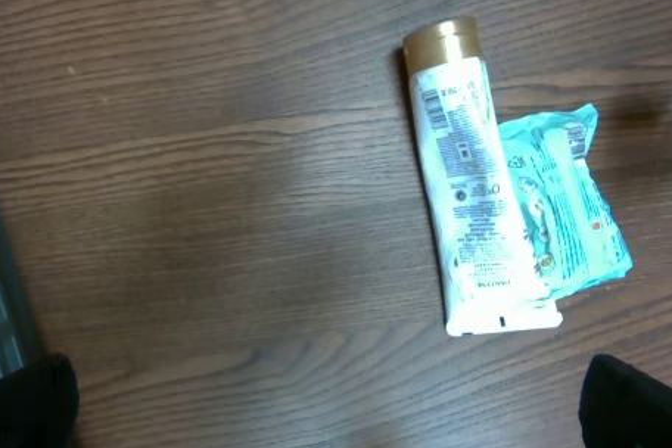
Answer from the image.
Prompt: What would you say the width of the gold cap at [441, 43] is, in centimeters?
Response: For the gold cap at [441, 43], the width is 2.5 centimeters.

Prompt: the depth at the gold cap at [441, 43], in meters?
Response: The gold cap at [441, 43] lies at roughly 0.295 meters from the camera.

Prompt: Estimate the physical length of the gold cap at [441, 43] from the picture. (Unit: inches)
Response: Tip to tip, the gold cap at [441, 43] measures about 1.8 inches.

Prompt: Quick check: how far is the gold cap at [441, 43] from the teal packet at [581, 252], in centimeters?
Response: The teal packet at [581, 252] lies at a distance from the gold cap at [441, 43] of about 16.8 centimeters.

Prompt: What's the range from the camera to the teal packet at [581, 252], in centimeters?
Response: The teal packet at [581, 252] sits 32.0 centimeters from the camera.

